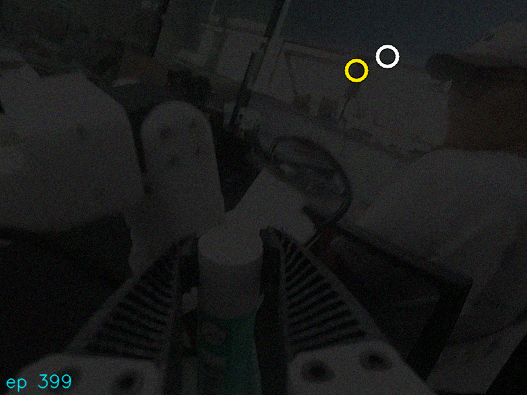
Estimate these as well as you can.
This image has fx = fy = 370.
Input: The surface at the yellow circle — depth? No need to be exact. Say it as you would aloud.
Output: two hundred eighty-nine centimetres
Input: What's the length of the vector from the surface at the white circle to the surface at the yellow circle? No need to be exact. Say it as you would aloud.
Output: twenty-five centimetres
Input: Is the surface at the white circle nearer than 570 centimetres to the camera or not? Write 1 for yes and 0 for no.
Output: 1
